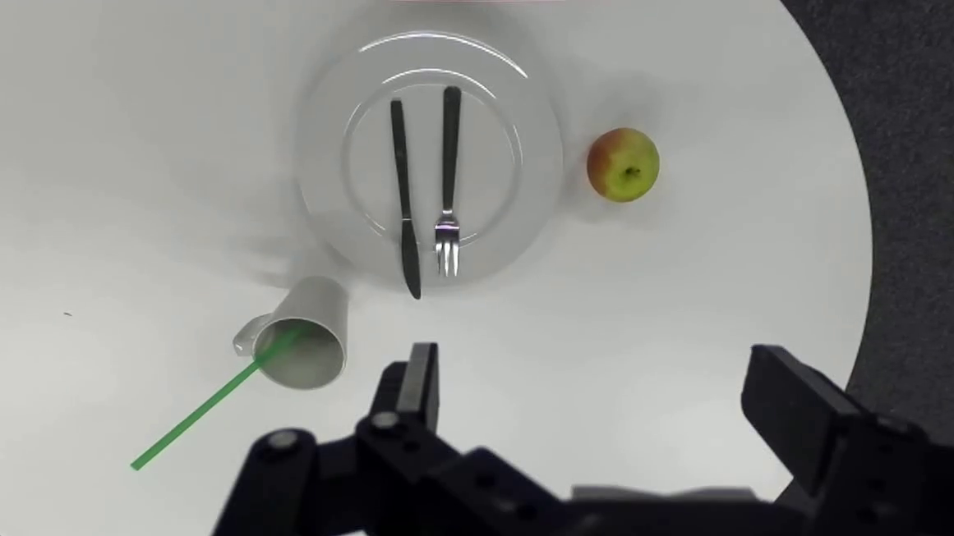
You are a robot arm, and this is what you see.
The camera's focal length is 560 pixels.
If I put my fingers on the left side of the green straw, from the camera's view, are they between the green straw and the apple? no
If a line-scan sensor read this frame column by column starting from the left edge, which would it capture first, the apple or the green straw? the green straw
